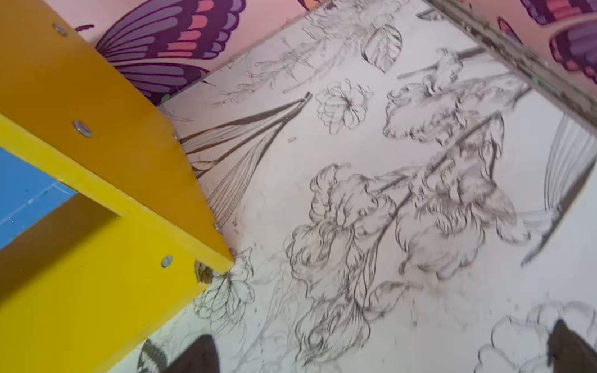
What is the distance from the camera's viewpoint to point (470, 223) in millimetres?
257

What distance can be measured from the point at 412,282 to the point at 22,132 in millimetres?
224

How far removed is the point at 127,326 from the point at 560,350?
31.5 centimetres

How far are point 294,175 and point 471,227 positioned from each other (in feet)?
0.523

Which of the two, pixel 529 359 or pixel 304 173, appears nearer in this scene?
pixel 529 359

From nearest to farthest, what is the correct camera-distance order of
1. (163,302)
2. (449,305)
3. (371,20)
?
(449,305)
(163,302)
(371,20)

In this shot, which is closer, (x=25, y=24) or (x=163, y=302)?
(x=25, y=24)

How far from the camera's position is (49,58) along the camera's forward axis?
0.265 m

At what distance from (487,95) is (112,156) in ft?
0.912

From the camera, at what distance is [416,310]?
0.250 meters

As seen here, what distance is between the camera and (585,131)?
244 millimetres

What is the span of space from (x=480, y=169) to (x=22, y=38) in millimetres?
301

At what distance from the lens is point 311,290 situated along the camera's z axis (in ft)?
0.956

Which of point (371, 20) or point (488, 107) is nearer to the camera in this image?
point (488, 107)

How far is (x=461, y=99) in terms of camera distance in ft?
1.001

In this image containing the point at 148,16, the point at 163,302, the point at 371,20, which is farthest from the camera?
the point at 148,16

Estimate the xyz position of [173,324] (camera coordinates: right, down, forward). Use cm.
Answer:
(-8.8, 9.5, 33.0)

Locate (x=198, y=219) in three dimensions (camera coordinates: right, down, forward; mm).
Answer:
(-72, 22, 321)

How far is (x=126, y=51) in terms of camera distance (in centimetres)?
47.2

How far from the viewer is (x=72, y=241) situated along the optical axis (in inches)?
15.86

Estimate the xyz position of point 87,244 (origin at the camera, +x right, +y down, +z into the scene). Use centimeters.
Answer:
(-17.7, 4.3, 39.4)

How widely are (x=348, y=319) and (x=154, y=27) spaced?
374 mm

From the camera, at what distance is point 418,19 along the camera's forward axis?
0.375 m
